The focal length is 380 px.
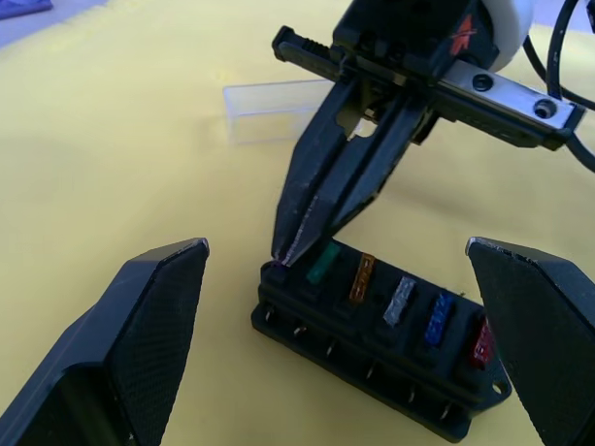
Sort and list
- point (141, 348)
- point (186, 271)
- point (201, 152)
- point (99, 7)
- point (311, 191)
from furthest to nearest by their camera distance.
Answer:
point (99, 7), point (201, 152), point (311, 191), point (186, 271), point (141, 348)

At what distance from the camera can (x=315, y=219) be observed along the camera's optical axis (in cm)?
13.5

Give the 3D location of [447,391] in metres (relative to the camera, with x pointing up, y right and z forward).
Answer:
(-0.059, 0.053, 0.133)

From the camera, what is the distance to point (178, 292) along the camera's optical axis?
3.22 inches

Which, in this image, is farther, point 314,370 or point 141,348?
point 314,370

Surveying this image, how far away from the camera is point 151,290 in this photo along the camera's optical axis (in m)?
0.07

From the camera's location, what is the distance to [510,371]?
8.1 centimetres

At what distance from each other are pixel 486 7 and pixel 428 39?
0.03 m

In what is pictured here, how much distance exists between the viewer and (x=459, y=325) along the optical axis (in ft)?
0.46

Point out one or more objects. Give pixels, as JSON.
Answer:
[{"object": "clear cover", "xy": [273, 109]}]

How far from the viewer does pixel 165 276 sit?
0.07 meters

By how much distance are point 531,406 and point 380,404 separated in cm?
8.5

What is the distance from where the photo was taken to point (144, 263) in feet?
0.25

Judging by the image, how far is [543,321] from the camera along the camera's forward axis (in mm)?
71

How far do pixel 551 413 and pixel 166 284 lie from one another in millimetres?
76

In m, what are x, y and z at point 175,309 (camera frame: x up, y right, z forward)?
(-0.018, -0.026, 0.080)

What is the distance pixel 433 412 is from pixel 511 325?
3.03 inches
